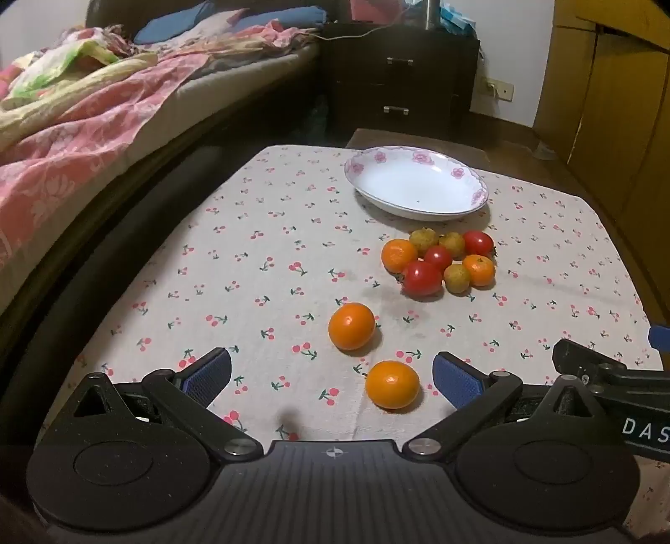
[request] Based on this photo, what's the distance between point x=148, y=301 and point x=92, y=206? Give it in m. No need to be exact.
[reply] 0.12 meters
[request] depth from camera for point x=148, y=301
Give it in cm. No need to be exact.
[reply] 26 centimeters
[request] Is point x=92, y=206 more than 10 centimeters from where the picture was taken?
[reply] yes
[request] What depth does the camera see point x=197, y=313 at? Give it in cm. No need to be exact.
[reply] 25 centimeters
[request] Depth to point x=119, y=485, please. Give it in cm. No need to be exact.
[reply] 4 centimeters
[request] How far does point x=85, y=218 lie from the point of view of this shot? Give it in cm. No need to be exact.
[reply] 23 centimeters
